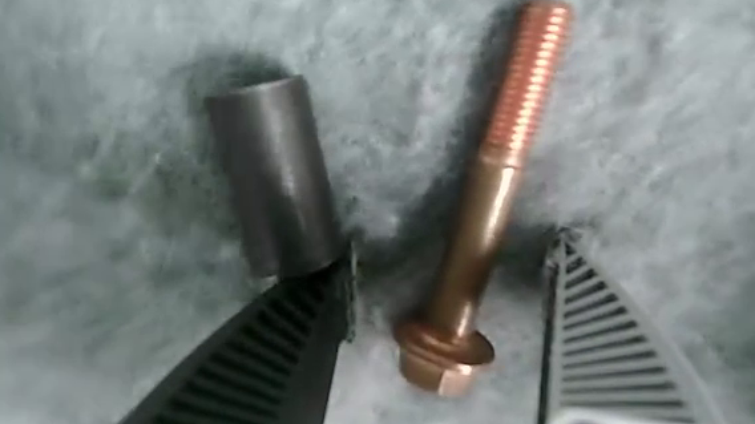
**Question:** How much jaw opening does the loose black sleeve at <275, 176> require (cm)?
**Answer:** 1.8 cm

**Question:** How long is the loose black sleeve at <275, 176> at its longest point?
a) 3.5 cm
b) 6.5 cm
c) 1.0 cm
d) 1.9 cm
**Answer:** a)

**Question:** How far is the loose black sleeve at <275, 176> to the copper bolt at <495, 189>?
a) 4.0 cm
b) 7.2 cm
**Answer:** a)

**Question:** camera to the copper bolt at <495, 189> distance pls
a) 22.4 cm
b) 11.1 cm
c) 5.5 cm
**Answer:** b)

**Question:** Quick one: depth of the loose black sleeve at <275, 176>?
a) 22.9 cm
b) 4.9 cm
c) 10.5 cm
**Answer:** c)

